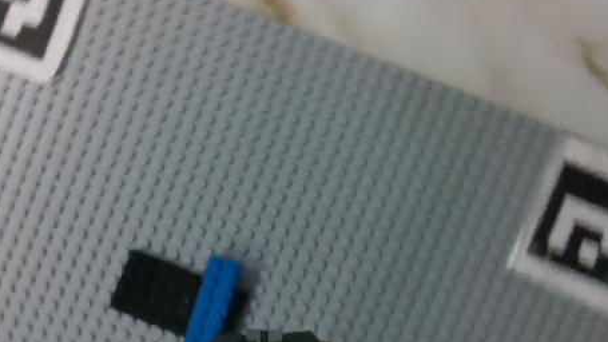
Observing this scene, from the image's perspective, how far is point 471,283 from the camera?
30.9 centimetres

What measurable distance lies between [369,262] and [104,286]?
136 millimetres

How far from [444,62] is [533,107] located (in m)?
0.05

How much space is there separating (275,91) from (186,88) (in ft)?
0.15

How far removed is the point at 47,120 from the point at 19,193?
40mm

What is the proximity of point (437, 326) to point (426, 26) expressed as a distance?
152 millimetres

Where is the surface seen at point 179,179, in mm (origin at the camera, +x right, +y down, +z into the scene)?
(-64, 4, 307)

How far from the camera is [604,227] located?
0.31 m

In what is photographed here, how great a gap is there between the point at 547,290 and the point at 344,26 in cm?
16.8

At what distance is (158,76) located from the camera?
1.000 feet

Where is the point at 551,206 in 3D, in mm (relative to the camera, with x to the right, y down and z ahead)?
(123, 18, 308)

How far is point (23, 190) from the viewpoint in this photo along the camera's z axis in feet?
1.00

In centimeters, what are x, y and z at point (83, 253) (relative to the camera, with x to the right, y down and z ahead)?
(-11.3, 4.2, 30.6)

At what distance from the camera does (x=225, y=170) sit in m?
0.31

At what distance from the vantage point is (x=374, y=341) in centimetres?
30.7

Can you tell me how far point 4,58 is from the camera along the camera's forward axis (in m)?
0.30

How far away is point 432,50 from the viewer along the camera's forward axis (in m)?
0.31

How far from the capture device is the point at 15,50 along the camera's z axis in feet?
0.99
